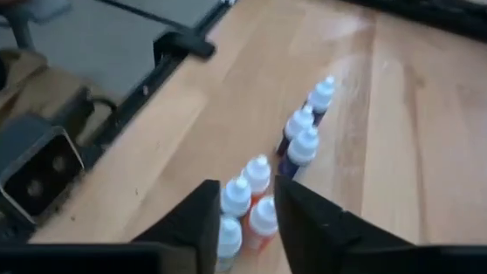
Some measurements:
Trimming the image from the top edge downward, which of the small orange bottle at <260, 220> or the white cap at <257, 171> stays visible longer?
the small orange bottle
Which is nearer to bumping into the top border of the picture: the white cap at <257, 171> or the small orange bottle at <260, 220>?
the white cap
